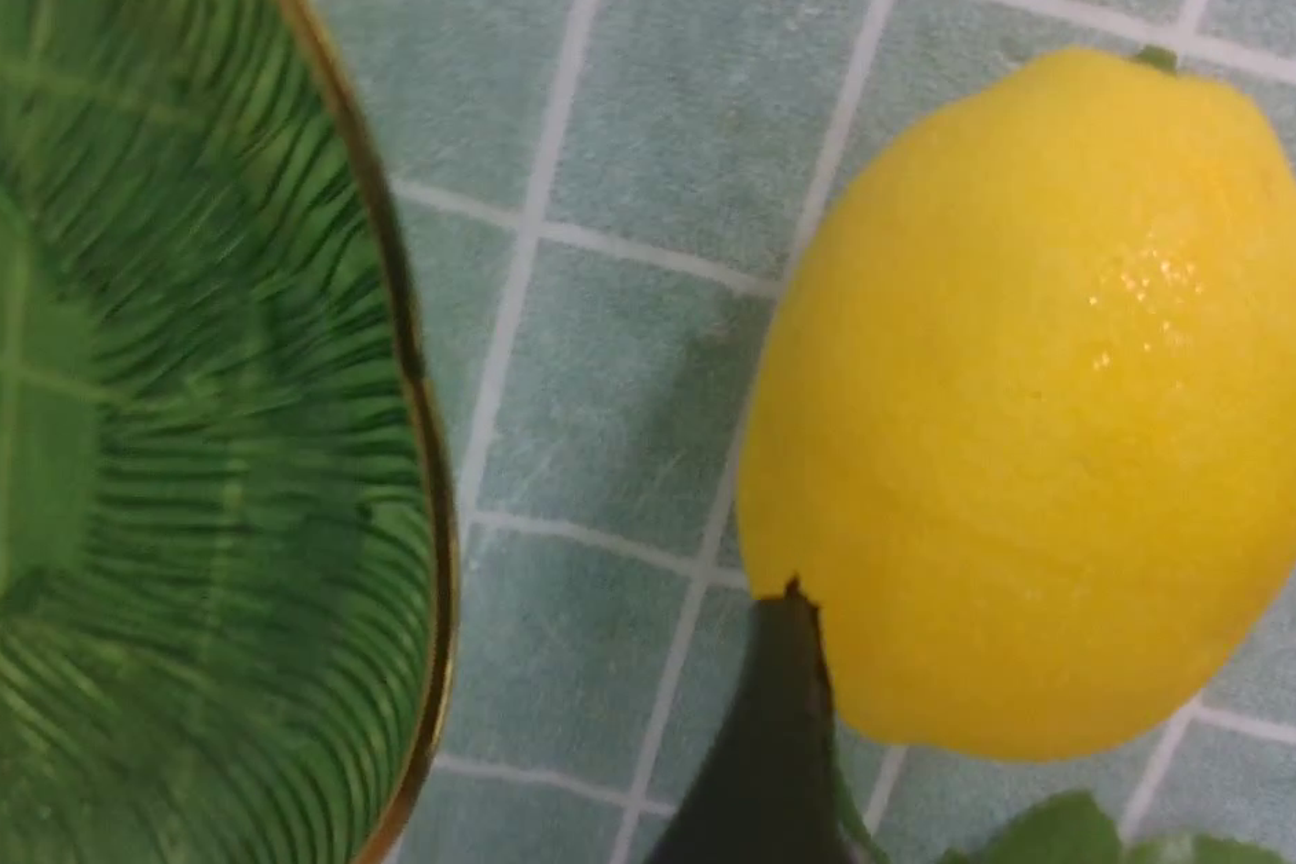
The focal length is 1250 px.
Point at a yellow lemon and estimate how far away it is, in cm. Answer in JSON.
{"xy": [1042, 439], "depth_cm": 12.7}
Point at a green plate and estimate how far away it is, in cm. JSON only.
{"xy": [106, 577], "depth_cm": 22.5}
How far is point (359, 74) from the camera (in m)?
0.188
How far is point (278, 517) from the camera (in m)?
0.209
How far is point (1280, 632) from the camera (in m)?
0.195
